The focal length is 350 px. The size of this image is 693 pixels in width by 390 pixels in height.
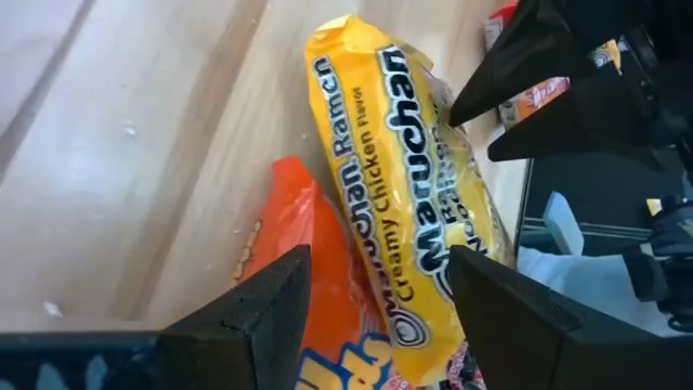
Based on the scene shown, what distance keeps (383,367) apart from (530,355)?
0.248 feet

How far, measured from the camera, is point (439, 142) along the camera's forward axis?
147 millimetres

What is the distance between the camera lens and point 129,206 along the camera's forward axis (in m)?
0.10

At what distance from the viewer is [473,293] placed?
8.9cm

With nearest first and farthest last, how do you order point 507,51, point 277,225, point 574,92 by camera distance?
1. point 277,225
2. point 507,51
3. point 574,92

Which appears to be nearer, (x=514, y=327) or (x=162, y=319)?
(x=514, y=327)

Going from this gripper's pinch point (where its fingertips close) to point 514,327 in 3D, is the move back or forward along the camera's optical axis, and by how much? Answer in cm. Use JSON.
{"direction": "back", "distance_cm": 3.8}

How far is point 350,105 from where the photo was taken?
0.13 meters

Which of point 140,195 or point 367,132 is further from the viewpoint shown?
point 367,132

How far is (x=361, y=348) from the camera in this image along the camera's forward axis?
0.13 metres

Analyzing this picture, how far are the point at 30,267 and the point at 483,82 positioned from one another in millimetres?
175

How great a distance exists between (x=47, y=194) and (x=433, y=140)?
12.6 centimetres

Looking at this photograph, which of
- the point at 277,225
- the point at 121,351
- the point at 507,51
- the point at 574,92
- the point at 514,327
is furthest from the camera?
the point at 574,92

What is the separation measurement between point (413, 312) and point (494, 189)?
0.698ft

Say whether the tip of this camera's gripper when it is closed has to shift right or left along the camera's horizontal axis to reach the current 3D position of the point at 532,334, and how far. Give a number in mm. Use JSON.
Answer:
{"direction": "right", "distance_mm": 24}

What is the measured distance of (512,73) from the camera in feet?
0.49

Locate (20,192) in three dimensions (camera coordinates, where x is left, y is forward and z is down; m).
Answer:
(0.080, 0.084, -0.001)

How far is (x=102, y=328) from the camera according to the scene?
0.10m

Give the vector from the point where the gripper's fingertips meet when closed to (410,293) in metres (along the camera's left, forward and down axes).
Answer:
(-0.012, 0.016, 0.015)

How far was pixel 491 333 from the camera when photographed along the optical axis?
0.08 m

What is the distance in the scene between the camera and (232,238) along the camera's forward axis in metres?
0.13

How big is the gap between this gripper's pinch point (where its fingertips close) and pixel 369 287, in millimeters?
28

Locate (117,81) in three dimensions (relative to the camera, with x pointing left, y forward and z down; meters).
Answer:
(0.065, 0.097, -0.032)

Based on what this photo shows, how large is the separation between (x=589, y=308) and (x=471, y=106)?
4.89 inches

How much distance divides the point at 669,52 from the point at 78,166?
0.20 meters

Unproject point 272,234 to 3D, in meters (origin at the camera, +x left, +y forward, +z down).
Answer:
(0.027, 0.123, 0.013)

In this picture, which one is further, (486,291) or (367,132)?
(367,132)
